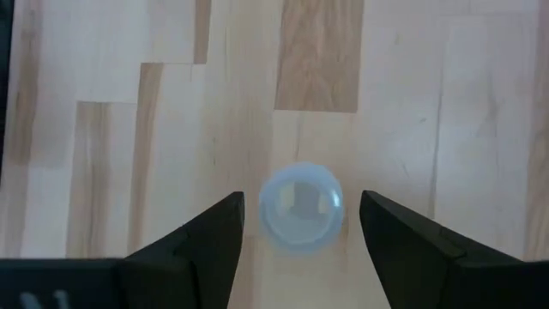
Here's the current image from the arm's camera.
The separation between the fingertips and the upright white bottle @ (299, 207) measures 1.3cm.
